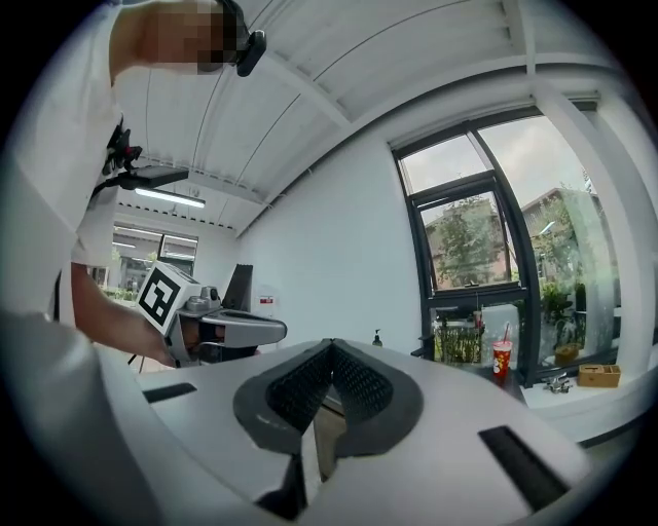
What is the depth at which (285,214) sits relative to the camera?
2143mm

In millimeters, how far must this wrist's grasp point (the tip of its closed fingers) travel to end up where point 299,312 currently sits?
1623

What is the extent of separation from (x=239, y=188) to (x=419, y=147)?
253.9 centimetres

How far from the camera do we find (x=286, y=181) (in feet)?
6.434

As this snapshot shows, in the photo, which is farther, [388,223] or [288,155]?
[288,155]

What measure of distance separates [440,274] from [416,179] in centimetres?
91.6

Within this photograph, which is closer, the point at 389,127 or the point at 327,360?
the point at 327,360

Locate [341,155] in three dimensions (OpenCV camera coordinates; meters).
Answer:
(0.110, -1.238, 1.531)

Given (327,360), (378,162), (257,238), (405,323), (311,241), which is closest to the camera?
(327,360)

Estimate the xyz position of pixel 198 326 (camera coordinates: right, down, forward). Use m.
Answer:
(-0.154, 0.071, 0.141)

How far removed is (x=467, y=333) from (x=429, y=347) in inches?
26.39

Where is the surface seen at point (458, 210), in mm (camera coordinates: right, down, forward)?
(998, -440, 994)

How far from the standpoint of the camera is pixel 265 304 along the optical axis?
189.8 cm

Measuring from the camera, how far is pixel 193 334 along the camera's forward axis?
0.137m

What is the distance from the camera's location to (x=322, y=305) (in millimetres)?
1425

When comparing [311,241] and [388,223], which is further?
[311,241]

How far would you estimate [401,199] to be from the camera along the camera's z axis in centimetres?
110.5

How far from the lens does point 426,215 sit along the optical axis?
1.170m

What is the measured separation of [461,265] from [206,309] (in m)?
1.373

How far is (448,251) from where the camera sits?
3.375ft

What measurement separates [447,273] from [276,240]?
2126 millimetres

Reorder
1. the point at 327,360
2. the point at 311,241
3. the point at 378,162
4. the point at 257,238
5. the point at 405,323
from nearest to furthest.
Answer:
the point at 327,360, the point at 405,323, the point at 378,162, the point at 311,241, the point at 257,238

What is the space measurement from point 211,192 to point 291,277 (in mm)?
2166

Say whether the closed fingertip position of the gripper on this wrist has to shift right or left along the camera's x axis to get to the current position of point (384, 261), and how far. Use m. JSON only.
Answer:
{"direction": "right", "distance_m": 0.383}

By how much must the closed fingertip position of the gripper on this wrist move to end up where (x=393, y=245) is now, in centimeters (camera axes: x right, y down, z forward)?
(44.5, -20.0, 95.7)

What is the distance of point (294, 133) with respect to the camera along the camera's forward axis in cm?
138.5

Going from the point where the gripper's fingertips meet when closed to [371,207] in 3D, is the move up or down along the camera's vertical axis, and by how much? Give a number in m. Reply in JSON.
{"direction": "up", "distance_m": 0.537}
